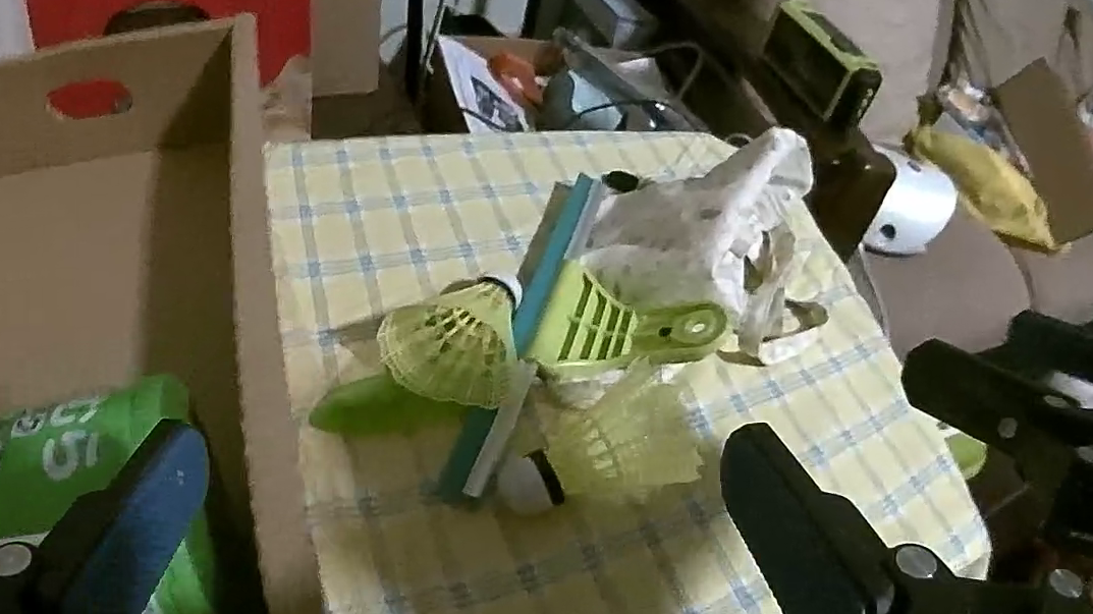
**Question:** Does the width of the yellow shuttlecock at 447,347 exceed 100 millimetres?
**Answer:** Nope.

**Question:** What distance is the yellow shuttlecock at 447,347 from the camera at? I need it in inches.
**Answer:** Approximately 10.6 inches.

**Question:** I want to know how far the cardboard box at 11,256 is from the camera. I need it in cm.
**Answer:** Approximately 28.9 centimetres.

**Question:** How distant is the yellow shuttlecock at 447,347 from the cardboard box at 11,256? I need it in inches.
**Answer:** Approximately 10.0 inches.

